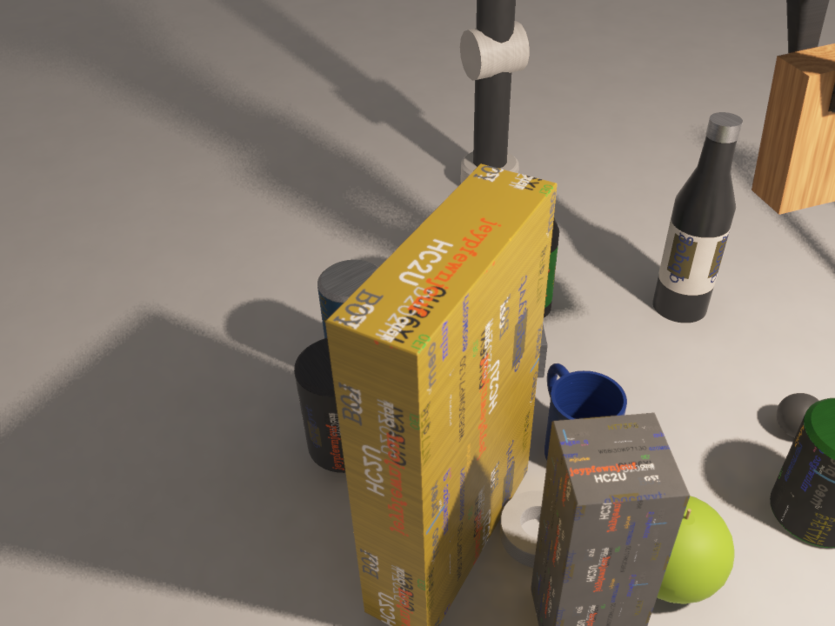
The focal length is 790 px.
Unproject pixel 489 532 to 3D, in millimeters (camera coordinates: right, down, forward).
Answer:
(61, 185, 663)

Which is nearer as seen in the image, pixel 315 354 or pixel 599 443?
pixel 599 443

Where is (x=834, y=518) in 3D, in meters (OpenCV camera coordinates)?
(0.332, 0.164, 0.626)

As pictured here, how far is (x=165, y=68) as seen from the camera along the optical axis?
1.445 meters

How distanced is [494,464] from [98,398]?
17.19 inches

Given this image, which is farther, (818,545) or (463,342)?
(818,545)

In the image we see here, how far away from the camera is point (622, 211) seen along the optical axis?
1045mm

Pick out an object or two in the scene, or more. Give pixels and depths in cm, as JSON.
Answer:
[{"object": "box", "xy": [442, 389], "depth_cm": 45.0}]

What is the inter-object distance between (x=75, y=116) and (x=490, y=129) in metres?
0.722

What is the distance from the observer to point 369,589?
23.29 inches

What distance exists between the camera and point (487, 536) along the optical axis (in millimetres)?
661

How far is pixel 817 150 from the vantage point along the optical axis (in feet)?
1.816

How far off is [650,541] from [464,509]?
0.141 metres

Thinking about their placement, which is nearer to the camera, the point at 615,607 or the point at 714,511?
the point at 615,607

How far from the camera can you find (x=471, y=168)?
1073mm

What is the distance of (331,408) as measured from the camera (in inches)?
26.20

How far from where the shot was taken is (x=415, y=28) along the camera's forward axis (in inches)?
61.55

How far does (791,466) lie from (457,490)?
0.296m
